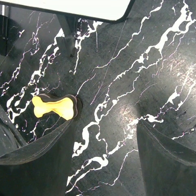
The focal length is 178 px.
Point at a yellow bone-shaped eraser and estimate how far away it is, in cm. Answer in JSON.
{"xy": [53, 107], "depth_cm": 26.3}
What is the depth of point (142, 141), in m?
0.12
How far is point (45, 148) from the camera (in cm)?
8.4
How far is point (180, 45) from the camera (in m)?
0.22
